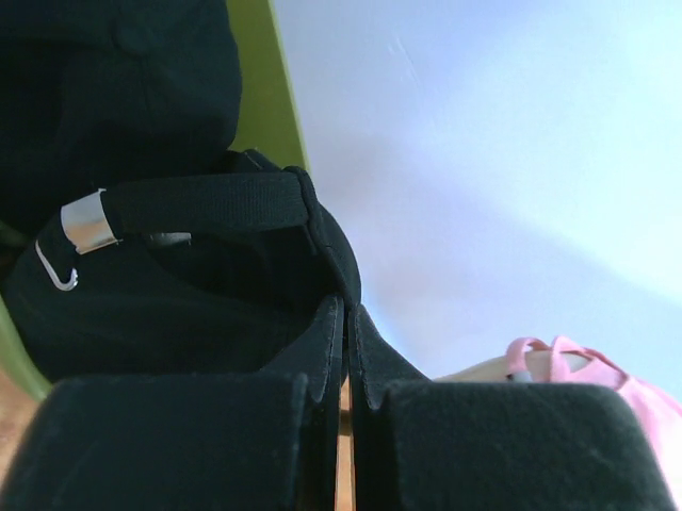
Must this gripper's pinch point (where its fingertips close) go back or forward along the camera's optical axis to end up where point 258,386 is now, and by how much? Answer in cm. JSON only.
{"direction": "back", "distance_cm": 11.5}

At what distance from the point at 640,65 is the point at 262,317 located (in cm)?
44.6

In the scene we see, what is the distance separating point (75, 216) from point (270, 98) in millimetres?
275

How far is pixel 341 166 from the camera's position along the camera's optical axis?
0.61 meters

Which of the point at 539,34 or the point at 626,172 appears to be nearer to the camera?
the point at 539,34

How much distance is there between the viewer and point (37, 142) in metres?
0.19

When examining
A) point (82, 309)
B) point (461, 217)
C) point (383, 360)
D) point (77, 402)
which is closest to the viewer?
point (77, 402)

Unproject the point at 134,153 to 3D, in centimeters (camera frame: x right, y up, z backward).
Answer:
(-10.2, 5.1, -19.9)

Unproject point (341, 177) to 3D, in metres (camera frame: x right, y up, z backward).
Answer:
(-0.009, 0.122, -0.622)

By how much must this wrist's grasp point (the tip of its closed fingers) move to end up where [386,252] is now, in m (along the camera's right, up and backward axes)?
(0.067, 0.029, -0.567)

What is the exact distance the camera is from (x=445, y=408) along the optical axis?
3.3cm

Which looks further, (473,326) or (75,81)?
(473,326)

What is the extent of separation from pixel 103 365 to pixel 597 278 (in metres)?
0.64

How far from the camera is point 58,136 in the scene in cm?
18.7

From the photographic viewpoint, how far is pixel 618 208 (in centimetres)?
51.7

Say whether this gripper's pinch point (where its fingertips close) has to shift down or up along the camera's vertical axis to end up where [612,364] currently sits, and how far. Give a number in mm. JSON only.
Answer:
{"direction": "down", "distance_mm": 67}

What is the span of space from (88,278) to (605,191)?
1.801 ft

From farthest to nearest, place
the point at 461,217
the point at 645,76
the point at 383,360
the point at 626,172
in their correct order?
the point at 461,217 → the point at 626,172 → the point at 645,76 → the point at 383,360

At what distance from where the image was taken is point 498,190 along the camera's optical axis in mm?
553

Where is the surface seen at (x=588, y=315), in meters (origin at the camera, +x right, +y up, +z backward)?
(0.394, -0.092, -0.675)

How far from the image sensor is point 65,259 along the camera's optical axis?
0.551 ft

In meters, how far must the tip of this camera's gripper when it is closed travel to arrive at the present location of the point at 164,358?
0.09

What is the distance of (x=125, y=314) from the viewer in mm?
176

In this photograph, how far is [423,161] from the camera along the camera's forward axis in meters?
0.56

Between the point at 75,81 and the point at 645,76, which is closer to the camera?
the point at 75,81

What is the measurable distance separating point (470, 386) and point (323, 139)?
577mm

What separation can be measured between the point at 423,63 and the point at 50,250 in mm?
419
